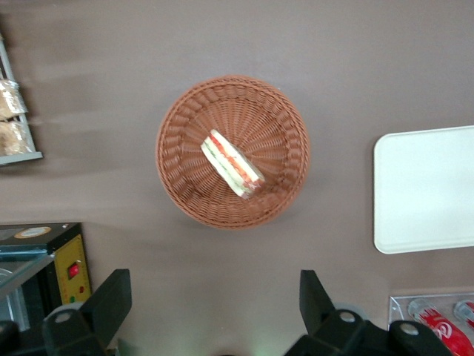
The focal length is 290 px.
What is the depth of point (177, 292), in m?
0.670
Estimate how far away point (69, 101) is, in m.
0.582
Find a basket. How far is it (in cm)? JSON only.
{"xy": [242, 107], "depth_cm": 56.8}
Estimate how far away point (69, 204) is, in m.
0.628
